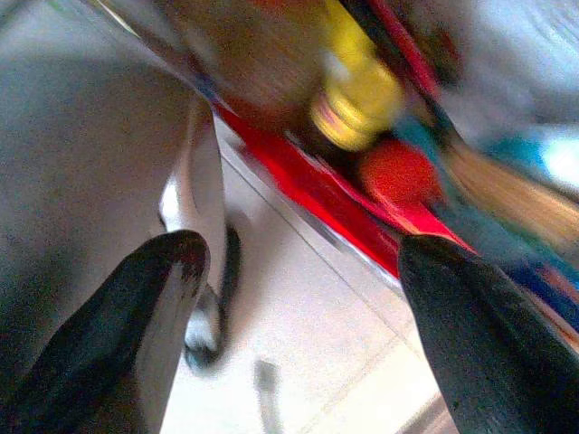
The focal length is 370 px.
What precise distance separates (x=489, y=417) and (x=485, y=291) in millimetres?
20

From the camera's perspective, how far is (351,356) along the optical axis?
61.3cm

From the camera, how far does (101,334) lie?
61 millimetres

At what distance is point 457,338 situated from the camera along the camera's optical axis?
0.236 feet

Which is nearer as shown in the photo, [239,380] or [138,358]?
[138,358]

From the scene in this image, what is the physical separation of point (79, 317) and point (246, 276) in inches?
22.63

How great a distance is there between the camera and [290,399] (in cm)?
61.8

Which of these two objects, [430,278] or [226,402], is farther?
[226,402]

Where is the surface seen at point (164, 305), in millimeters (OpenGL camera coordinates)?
(-23, -17, -71)

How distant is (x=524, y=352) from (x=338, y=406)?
63.0cm

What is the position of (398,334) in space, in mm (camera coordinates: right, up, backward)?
(175, -197, -610)

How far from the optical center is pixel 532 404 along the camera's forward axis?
0.055 meters

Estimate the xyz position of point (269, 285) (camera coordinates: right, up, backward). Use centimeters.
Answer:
(-3.4, -11.9, -62.3)

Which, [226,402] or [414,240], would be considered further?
[226,402]

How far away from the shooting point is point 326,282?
616mm

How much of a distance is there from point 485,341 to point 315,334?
580 mm

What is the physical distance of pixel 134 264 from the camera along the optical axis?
73mm

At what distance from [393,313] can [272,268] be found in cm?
20.7

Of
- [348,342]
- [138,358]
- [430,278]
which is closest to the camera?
[138,358]

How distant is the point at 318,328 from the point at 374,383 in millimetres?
126

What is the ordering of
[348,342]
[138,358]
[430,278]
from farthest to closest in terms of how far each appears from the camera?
[348,342] > [430,278] > [138,358]

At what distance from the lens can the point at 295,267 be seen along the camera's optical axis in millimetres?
619

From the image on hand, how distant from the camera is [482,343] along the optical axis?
0.065 m
